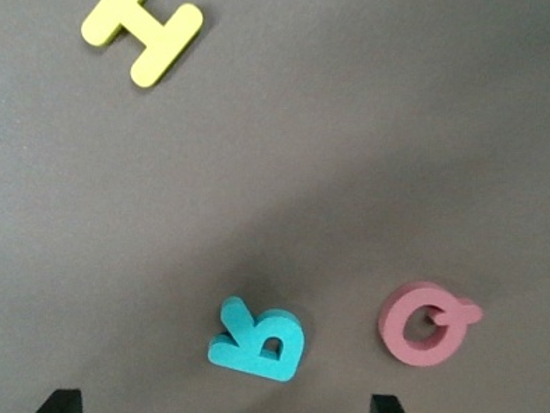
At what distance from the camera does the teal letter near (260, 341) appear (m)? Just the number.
0.202

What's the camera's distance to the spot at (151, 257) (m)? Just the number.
0.198

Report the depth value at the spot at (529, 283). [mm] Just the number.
217

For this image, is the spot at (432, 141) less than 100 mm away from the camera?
no

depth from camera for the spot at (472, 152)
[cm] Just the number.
20.4

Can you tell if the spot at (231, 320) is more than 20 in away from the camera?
no

